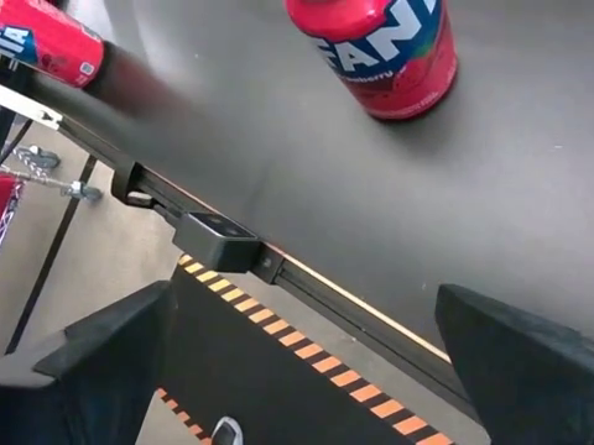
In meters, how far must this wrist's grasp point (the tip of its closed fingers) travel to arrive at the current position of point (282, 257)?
0.185

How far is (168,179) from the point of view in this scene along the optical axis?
35.6 cm

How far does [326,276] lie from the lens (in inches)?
10.73

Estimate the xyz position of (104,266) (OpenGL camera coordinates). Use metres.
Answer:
(-0.824, -0.187, -1.653)

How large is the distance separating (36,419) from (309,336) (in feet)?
3.843

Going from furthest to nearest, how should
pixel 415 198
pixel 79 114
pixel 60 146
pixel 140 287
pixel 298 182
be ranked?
pixel 60 146 → pixel 140 287 → pixel 79 114 → pixel 298 182 → pixel 415 198

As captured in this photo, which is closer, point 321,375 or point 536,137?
point 536,137

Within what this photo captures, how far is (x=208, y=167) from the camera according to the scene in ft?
1.103

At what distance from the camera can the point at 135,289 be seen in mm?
1544

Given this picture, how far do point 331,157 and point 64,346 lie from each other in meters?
0.239

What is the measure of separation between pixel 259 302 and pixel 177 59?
98.7cm

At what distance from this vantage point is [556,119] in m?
0.226

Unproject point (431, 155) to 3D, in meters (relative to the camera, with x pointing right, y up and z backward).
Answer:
(0.082, 0.042, -0.254)

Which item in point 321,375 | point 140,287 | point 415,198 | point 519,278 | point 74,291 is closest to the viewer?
point 519,278

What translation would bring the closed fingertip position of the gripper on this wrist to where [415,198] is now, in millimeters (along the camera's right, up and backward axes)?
(70, 34, -145)

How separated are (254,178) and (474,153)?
154mm

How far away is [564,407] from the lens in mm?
69

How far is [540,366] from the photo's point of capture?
0.074m

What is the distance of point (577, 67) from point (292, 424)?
44.90 inches

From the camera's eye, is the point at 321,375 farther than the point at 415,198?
Yes

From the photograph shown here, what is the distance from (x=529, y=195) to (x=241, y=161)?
19.8cm

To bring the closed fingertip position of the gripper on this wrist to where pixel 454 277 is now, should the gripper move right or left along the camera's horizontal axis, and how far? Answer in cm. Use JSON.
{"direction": "right", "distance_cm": 8.8}

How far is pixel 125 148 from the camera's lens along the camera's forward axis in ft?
1.284

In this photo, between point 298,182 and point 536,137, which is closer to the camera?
point 536,137

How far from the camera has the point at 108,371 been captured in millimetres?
68

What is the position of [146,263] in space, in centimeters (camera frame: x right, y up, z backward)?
(-59.2, -16.3, -153.5)

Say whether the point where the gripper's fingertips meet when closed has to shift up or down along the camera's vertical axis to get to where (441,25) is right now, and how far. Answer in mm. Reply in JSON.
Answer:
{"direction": "up", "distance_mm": 117}
